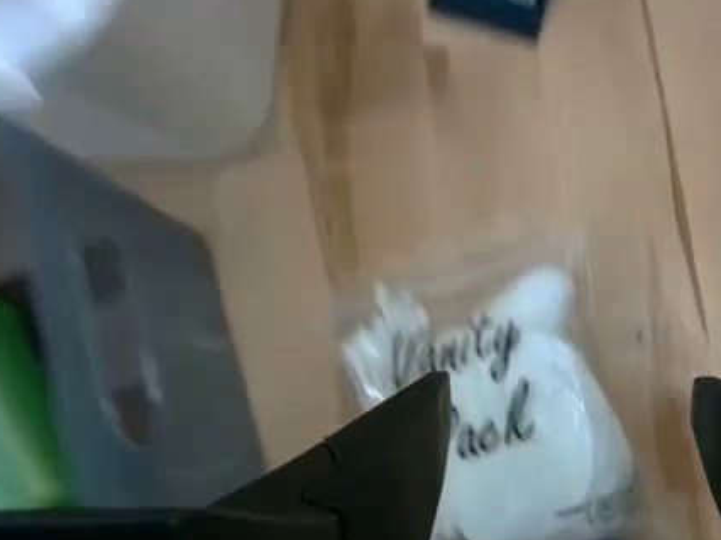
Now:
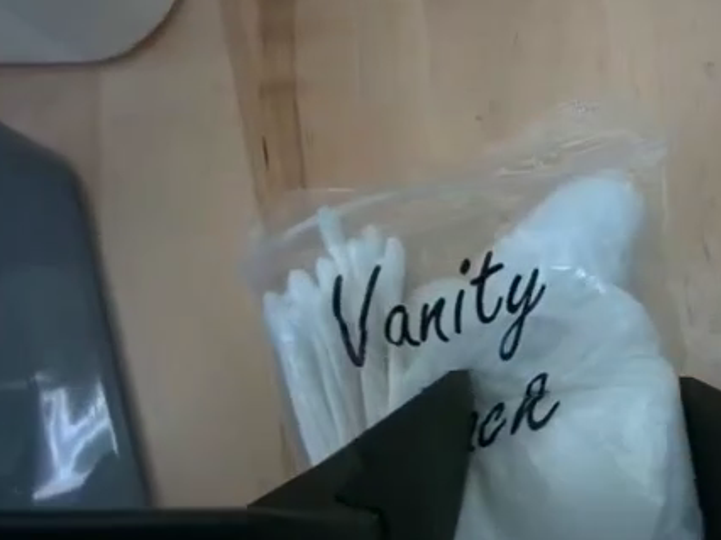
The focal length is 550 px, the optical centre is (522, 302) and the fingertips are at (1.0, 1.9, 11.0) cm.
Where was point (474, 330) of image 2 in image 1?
[474, 362]
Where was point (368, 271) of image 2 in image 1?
[409, 326]
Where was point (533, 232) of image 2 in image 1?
[509, 303]
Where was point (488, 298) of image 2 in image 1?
[483, 343]
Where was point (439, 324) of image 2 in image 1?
[452, 358]
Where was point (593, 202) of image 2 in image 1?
[543, 286]
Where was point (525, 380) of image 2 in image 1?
[510, 394]
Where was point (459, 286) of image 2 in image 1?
[465, 334]
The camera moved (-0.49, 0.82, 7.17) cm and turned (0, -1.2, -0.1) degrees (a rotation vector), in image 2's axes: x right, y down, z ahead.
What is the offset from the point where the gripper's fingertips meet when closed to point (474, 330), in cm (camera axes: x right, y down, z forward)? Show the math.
Match in image 1: (474, 362)
Lens distortion: too large to triangulate
Estimated depth: about 10.4 cm
Right of the camera = (x - centre x) * depth / focal length = (474 - 522) * 10.4 / 550 = -0.9 cm
Down from the camera = (y - centre y) * depth / focal length = (330 - 302) * 10.4 / 550 = 0.5 cm
Offset = (right, down, depth) - fingertips = (-0.9, 0.5, 10.4) - (1.0, 1.9, 11.0) = (-1.9, -1.4, -0.6) cm
Would the fingertips close on that exact spot? maybe
